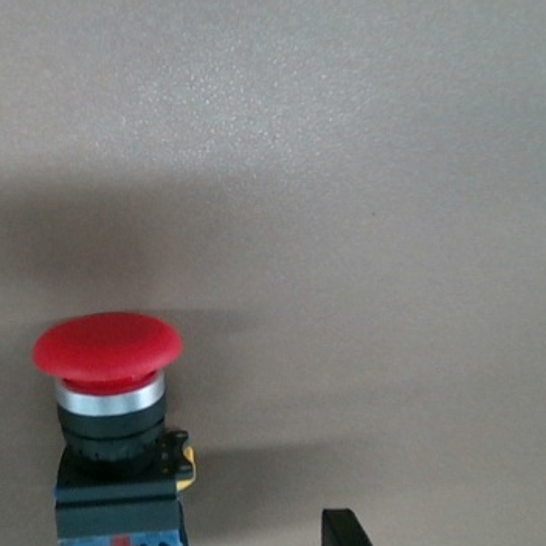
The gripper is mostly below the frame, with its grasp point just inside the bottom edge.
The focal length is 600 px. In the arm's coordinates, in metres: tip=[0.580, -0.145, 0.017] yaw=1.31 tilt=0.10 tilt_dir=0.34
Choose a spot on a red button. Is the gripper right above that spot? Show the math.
Red button: at (109, 450)
Where the gripper would land: (145, 521)
Error right in the picture ≈ -0.008 m
Error up in the picture ≈ 0.022 m
Picture right, in the arm's axes = (cos(yaw), sin(yaw)) = (cos(1.31), sin(1.31)) = (0.258, 0.966)
Picture up, in the arm's axes = (-sin(yaw), cos(yaw)) = (-0.966, 0.258)
Move = error right × picture right + error up × picture up = -0.008 × (0.258, 0.966) + 0.022 × (-0.966, 0.258) = (-0.023, -0.002) m
Goal = tip + move = (0.580, -0.145) + (-0.023, -0.002) = (0.557, -0.147) m
Length of the move = √((-0.023)² + (-0.002)²) = 0.023 m
Lined up (within 0.02 m)? 0.023 ≥ 0.02, so no
